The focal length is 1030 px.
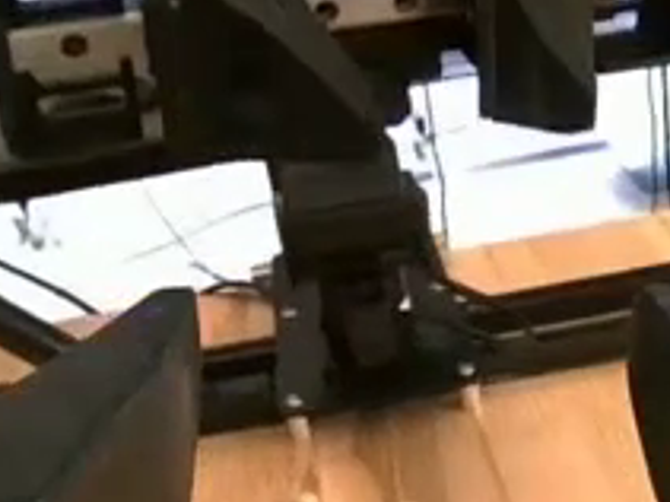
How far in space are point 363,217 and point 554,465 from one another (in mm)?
173

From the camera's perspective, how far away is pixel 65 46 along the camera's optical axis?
0.792 ft

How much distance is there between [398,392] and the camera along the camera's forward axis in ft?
2.131

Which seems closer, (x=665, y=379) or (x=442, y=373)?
(x=665, y=379)

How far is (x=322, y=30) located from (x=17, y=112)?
0.081m

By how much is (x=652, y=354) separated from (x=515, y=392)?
0.558 m

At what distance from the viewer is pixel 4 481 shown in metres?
0.066

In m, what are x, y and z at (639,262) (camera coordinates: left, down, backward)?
(-0.218, 0.007, -0.740)

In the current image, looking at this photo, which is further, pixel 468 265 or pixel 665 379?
pixel 468 265

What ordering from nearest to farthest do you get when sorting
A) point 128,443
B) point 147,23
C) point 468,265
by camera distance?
point 128,443
point 147,23
point 468,265

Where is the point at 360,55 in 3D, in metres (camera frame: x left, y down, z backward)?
(-0.007, -0.051, -0.266)

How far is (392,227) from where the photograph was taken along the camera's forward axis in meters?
0.605

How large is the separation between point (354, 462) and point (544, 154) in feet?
8.362

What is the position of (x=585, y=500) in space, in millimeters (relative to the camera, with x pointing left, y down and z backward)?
(-131, 129, -554)

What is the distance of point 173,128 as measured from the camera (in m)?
0.241

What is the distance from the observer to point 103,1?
9.61 inches

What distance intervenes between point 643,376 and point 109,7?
0.589ft

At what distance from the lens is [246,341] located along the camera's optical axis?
720 millimetres

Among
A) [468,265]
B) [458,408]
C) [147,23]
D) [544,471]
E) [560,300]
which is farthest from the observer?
[468,265]

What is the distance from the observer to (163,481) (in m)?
0.090

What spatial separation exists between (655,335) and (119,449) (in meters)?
0.052

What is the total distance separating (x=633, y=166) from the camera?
2.866 meters

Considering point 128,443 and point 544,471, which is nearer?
point 128,443
